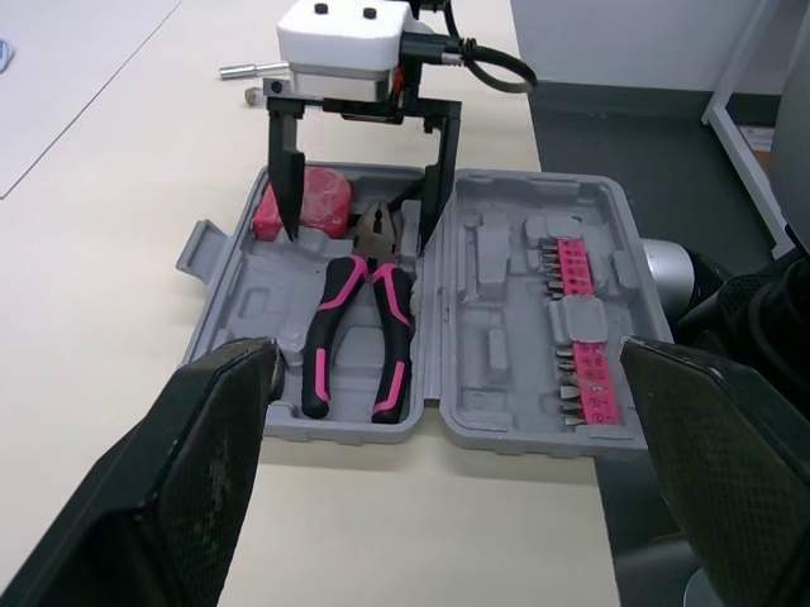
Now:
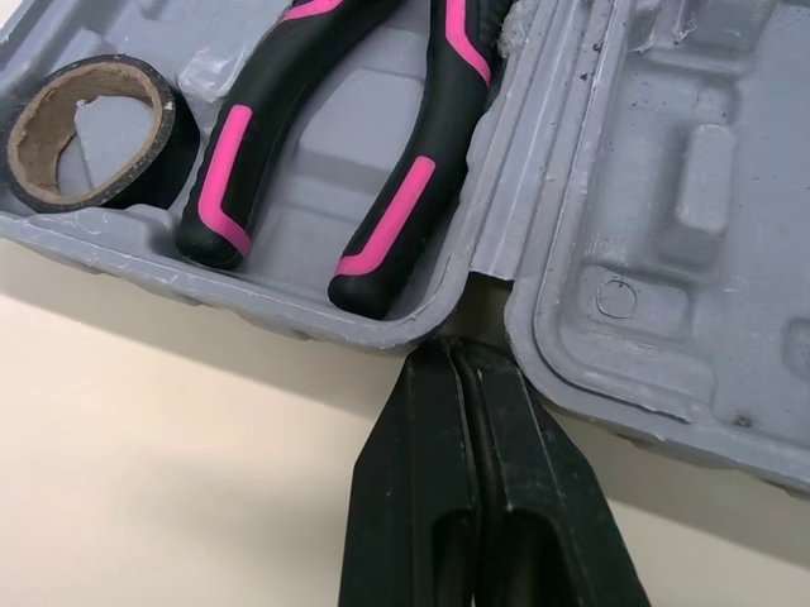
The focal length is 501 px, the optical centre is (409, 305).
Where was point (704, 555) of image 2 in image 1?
[546, 495]
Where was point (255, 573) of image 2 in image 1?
[357, 542]
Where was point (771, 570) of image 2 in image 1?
[571, 496]
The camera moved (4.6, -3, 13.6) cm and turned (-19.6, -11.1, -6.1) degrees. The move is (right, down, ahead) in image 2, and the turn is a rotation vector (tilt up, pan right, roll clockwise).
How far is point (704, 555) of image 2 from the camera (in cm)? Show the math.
In image 1: (546, 495)
Lens distortion: small
Without the rotation = (546, 495) rotated by (19.6, 11.1, 6.1) degrees = (631, 340)
Shift in y = 340 - 555 = -215 px
Pixels from centre = 340 - 305 = 35 px
Depth = (focal length × move down - pixels from centre × move ahead) / shift = (501 × (-3) - 35 × 13.6) / (-215) = (-1503 - 476) / (-215) = -1979 / (-215) = 9.2 cm
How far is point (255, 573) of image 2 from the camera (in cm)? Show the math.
In image 1: (357, 542)
Lens distortion: small
Without the rotation = (357, 542) rotated by (19.6, 11.1, 6.1) degrees = (441, 353)
Shift in y = 353 - 573 = -220 px
Pixels from centre = 353 - 305 = 48 px
Depth = (focal length × move down - pixels from centre × move ahead) / shift = (501 × (-3) - 48 × 13.6) / (-220) = (-1503 - 652.8) / (-220) = -2155.8 / (-220) = 9.8 cm
